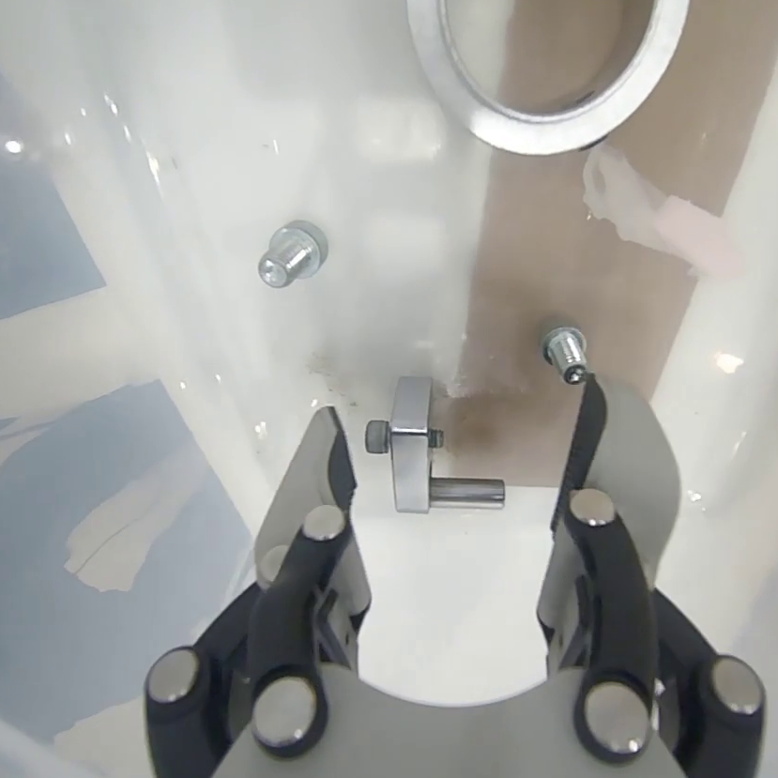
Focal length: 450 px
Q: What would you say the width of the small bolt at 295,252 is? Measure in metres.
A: 0.013
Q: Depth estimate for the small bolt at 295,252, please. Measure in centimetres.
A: 10.9
